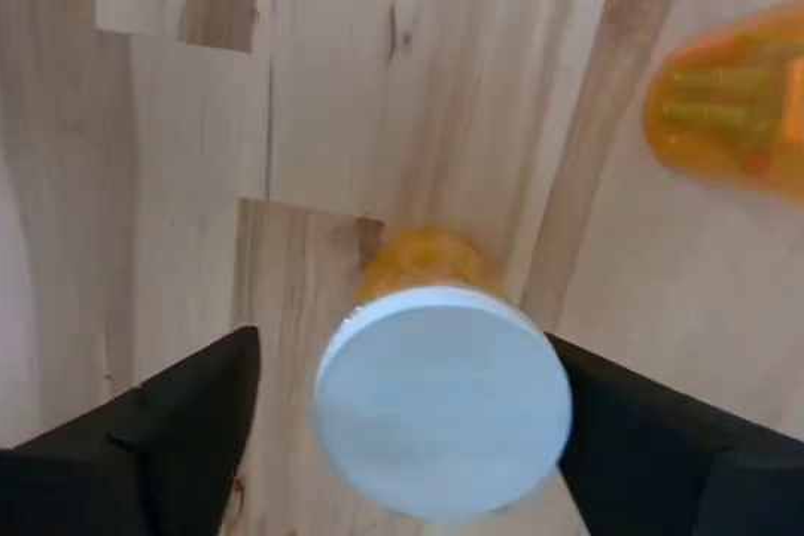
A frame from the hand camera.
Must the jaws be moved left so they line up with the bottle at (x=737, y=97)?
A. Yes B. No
B
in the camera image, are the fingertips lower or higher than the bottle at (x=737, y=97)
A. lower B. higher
A
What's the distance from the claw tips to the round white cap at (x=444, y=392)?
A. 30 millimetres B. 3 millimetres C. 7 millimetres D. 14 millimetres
A
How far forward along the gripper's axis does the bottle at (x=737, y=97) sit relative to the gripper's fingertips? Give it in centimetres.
1.0 centimetres
